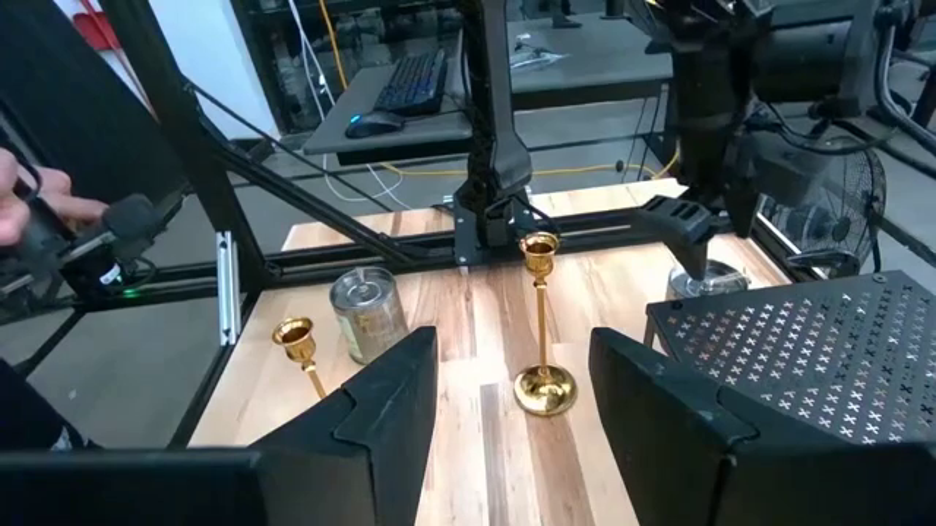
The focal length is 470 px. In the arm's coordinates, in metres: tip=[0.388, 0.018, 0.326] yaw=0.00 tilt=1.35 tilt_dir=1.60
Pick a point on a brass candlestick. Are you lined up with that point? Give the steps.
Brass candlestick: pixel (544, 385)
Going straight down, the gripper lands: below the picture
Error right in the picture ≈ 0.018 m
Error up in the picture ≈ 0.268 m
Picture right, in the arm's axes = (cos(yaw), sin(yaw)) = (cos(0.00), sin(0.00)) = (1.000, 0.000)
Picture up, in the arm's axes = (-sin(yaw), cos(yaw)) = (0.000, 1.000)
Move = error right · picture right + error up · picture up = 0.018 · (1.000, 0.000) + 0.268 · (0.000, 1.000) = (0.018, 0.268) m
New position = tip + move = (0.388, 0.018) + (0.018, 0.268) = (0.406, 0.286) m
Distance to move = √(0.018² + 0.268²) = 0.269 m
Lined up (within 0.02 m)? 0.269 ≥ 0.02, so no
